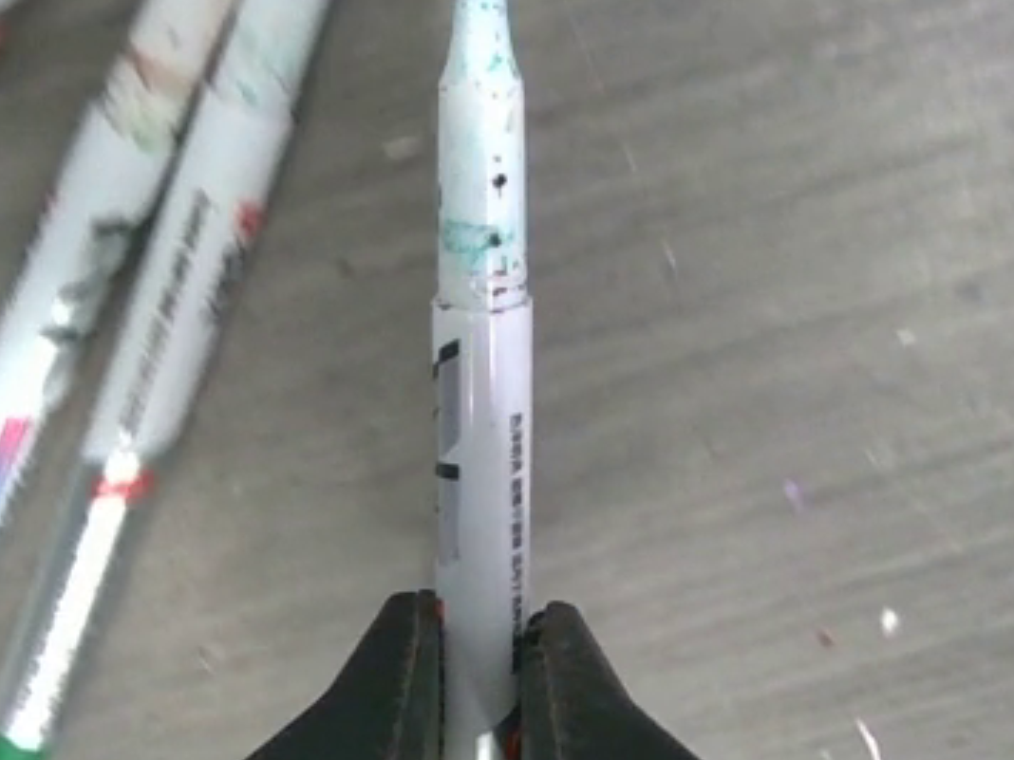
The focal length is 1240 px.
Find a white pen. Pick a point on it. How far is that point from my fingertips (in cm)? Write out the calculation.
Where the fingertips would meet: at (478, 629), depth ≈ 14.9 cm
White pen: at (229, 163), depth ≈ 13.2 cm
Forward = object depth - fingertip depth = 13.2 - 14.9 = -1.7 cm
Right of the fingertips ≈ -2.6 cm
Down from the fingertips ≈ -5.2 cm
Distance = √(forward² + right² + down²) = √((-1.7)² + (-2.6)² + (-5.2)²) = 6.1 cm
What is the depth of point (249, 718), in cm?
17.7
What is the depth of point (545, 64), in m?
0.136
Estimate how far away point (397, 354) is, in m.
0.151
